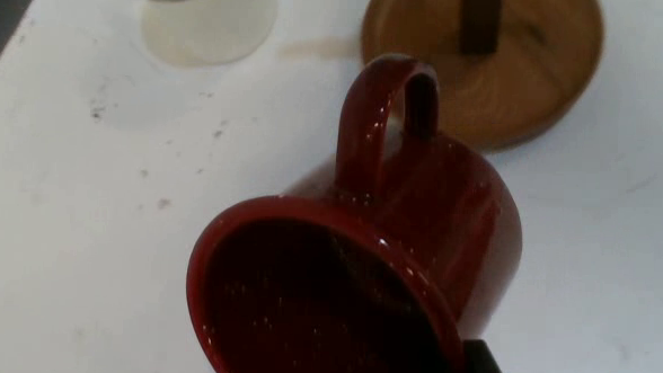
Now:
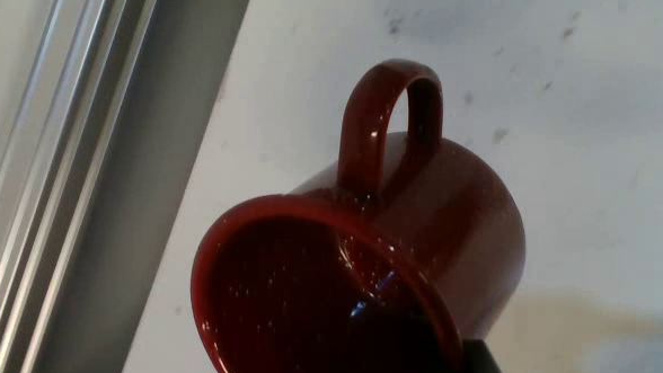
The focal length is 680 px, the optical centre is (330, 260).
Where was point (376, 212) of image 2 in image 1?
moved
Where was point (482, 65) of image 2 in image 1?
[157, 151]
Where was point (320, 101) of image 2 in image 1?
[30, 165]
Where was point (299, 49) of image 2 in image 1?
[20, 122]
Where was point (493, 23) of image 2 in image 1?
[169, 121]
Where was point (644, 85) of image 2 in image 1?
[264, 177]
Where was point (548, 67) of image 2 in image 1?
[203, 157]
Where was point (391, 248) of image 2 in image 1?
moved
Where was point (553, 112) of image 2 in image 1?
[202, 190]
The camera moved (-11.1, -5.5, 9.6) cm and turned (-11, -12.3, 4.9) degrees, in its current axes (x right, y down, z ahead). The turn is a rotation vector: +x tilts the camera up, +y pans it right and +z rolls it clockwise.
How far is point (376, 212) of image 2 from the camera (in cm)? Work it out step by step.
In image 1: it moved, so can't triangulate
Estimated depth ≈ 16.5 cm
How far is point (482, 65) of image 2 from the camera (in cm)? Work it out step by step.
In image 1: (157, 151)
Lens distortion: small
Without the rotation = (157, 151) rotated by (11, 12.3, -4.9) degrees = (288, 26)
Shift in x = 288 − 482 = -194 px
Pixels from centre = 288 − 330 = -42 px
Depth = (focal length × move right − pixels from centre × move ahead) / shift = (680 × (-11.1) − (-42) × 9.6) / (-194) = (-7548 − (-403.2)) / (-194) = -7144.8 / (-194) = 36.8 cm
